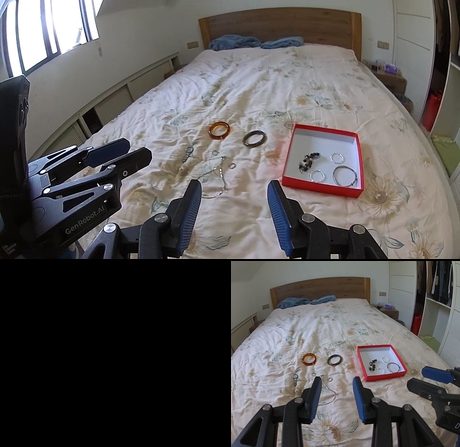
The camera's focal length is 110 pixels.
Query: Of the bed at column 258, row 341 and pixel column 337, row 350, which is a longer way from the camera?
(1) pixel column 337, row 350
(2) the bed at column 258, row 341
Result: 2
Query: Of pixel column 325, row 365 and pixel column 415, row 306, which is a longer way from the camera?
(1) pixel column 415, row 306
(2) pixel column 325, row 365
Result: 1
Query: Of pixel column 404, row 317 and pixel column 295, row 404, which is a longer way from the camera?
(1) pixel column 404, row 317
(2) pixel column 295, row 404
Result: 1
